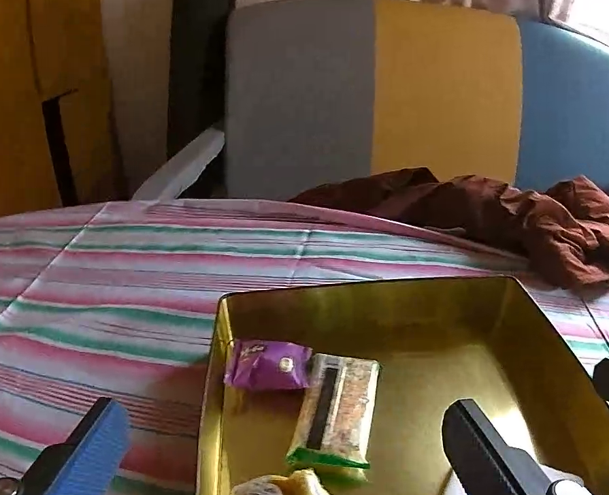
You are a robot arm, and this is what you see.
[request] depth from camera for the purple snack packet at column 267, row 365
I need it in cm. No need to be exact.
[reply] 31 cm.
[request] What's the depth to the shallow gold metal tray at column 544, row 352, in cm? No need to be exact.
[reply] 31 cm.
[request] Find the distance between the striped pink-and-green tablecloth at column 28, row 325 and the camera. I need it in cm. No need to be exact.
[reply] 39 cm.
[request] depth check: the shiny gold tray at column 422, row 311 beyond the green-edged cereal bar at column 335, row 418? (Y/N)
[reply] Y.
